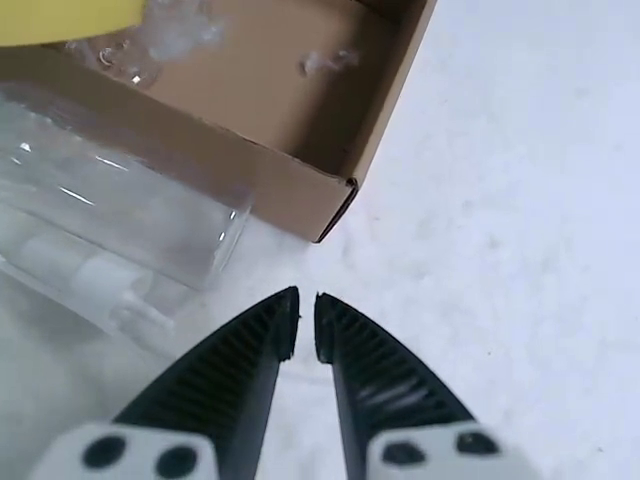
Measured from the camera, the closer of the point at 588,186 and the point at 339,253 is the point at 339,253.
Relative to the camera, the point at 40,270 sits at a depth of 6.6 inches.
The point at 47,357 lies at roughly 6.2 inches from the camera.
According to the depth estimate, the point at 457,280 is 8.5 inches from the camera.
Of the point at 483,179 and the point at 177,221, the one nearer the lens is the point at 177,221.
